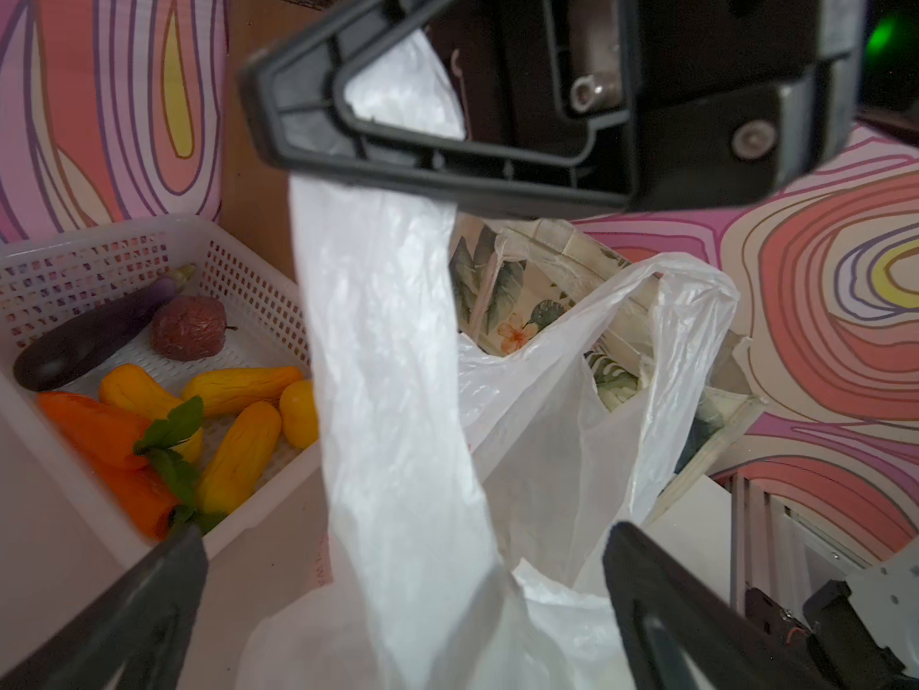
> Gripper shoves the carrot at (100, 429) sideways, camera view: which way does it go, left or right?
left
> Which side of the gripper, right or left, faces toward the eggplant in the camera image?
left
